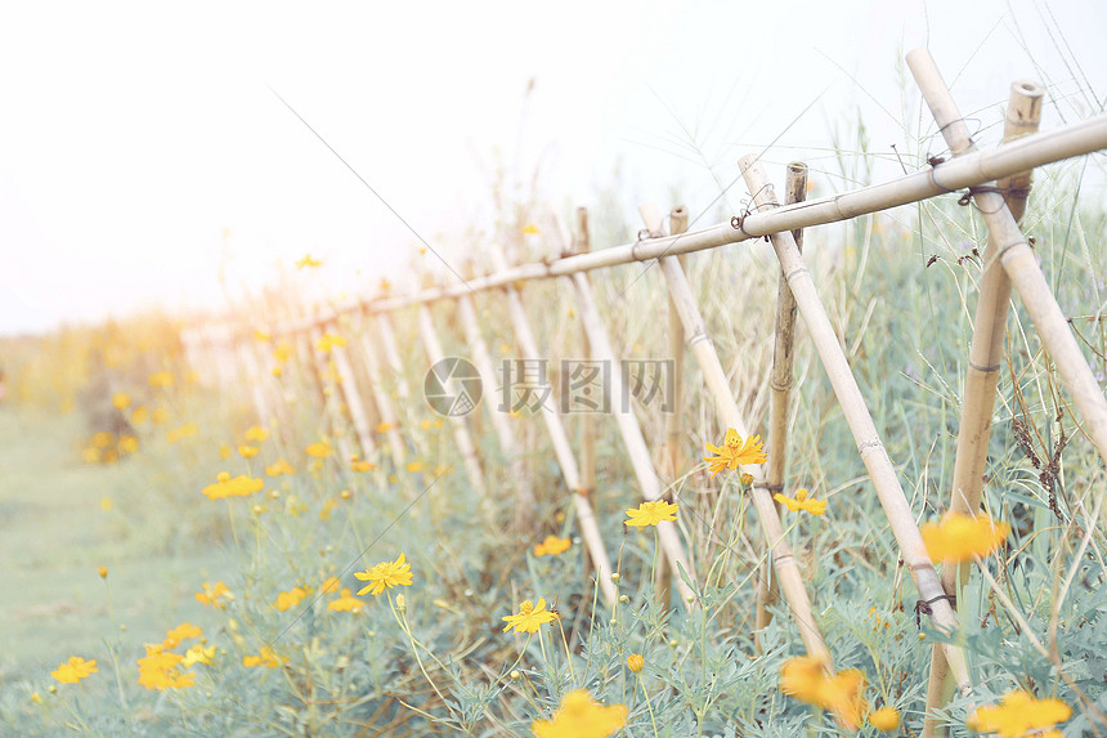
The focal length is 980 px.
[INFO] the diagonal bamboo stake seen at 985,376 range from camera: 4 ft.
[INFO] measured depth of the vertical bamboo stake seen at 863,425: 5 ft.
[INFO] camera depth of the point at 287,624: 6 ft.
[INFO] distant one of the point at 941,589, the point at 815,615: The point at 815,615.
[INFO] distance the point at 815,615 to the vertical bamboo stake seen at 863,425: 1 ft.
[INFO] the diagonal bamboo stake seen at 985,376 distance from the point at 941,589: 1 ft.
